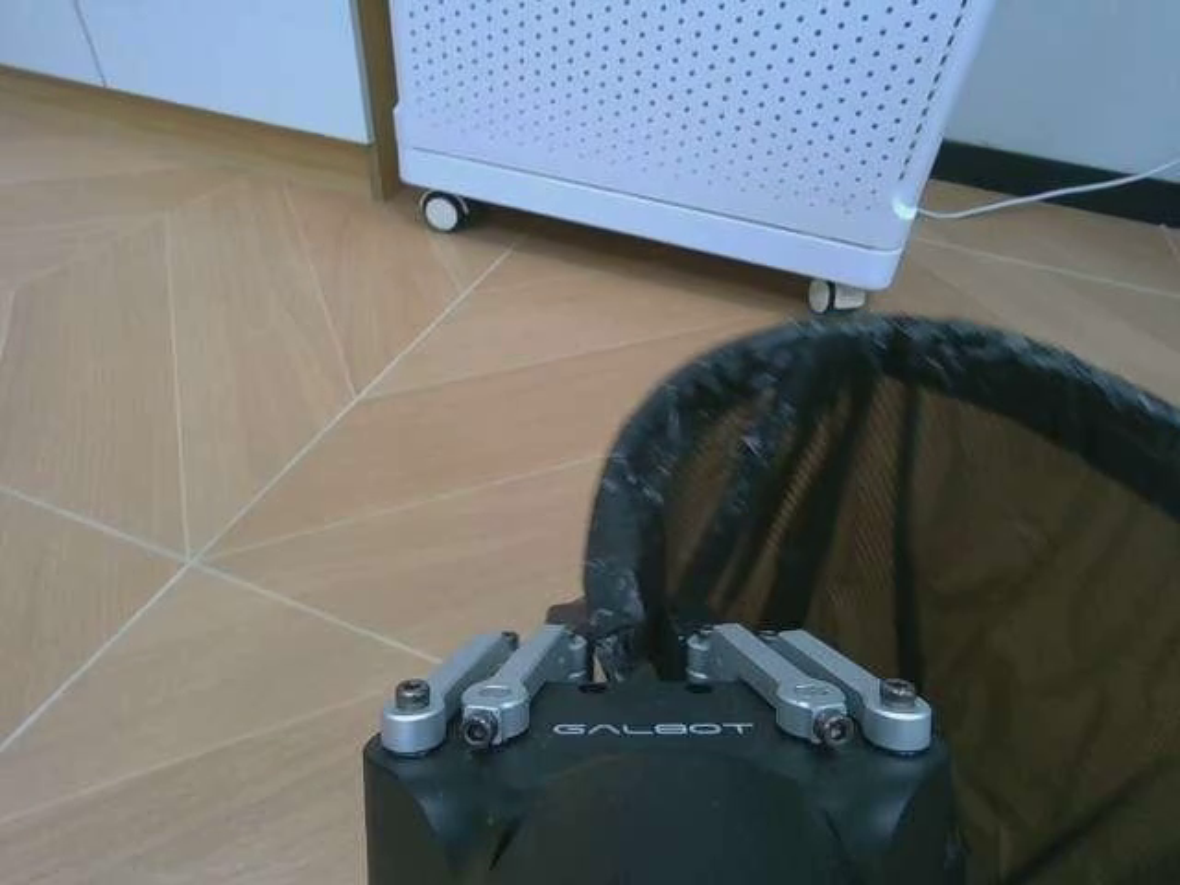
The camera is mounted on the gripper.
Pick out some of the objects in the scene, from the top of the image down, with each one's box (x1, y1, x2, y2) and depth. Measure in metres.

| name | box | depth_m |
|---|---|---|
| white perforated metal cabinet | [393, 0, 992, 289] | 0.665 |
| white cabinet | [79, 0, 369, 142] | 0.833 |

